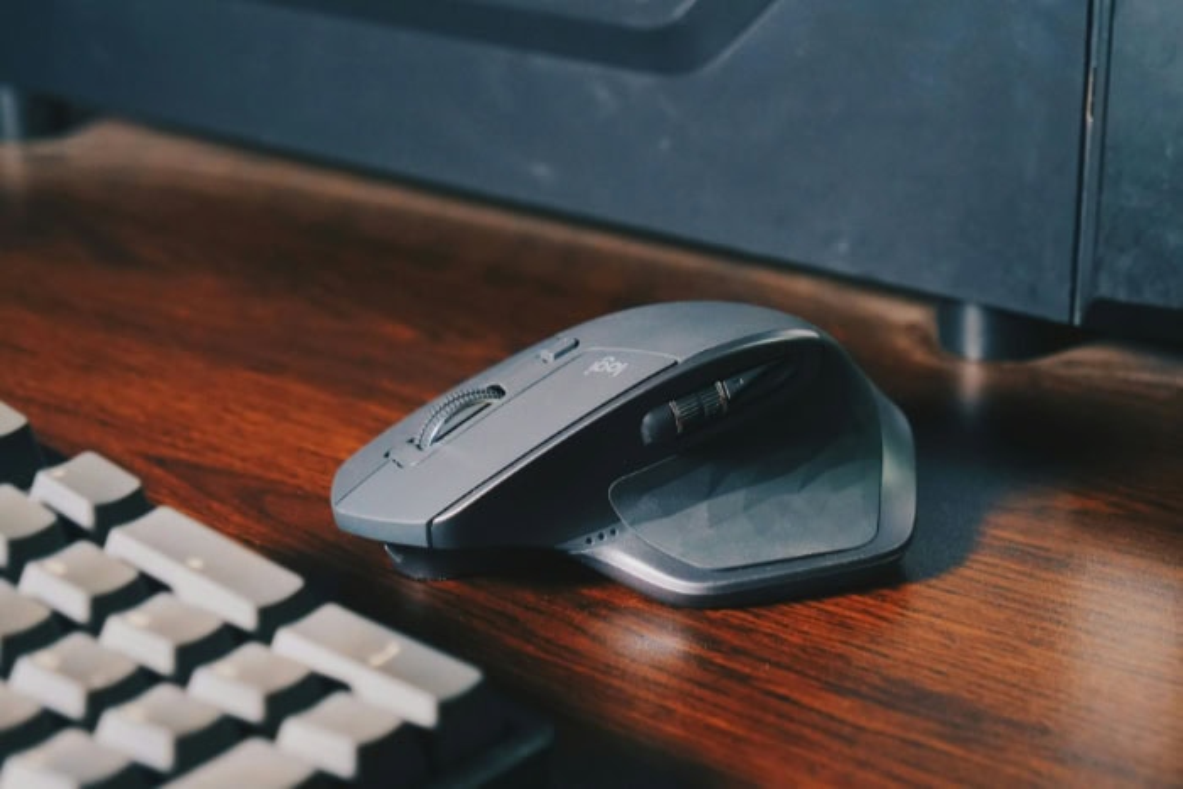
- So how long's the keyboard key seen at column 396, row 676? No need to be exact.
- 4cm
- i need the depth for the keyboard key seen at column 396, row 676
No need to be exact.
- 40cm
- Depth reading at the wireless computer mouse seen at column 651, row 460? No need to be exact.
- 48cm
